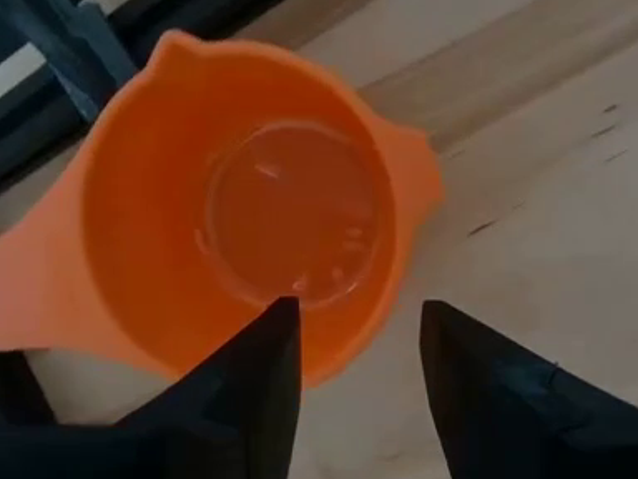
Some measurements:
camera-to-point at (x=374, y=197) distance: 16 centimetres
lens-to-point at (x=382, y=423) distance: 18 centimetres
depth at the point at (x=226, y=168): 16 centimetres
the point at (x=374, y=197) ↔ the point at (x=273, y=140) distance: 3 centimetres
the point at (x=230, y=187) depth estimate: 16 centimetres
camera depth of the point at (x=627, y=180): 15 centimetres
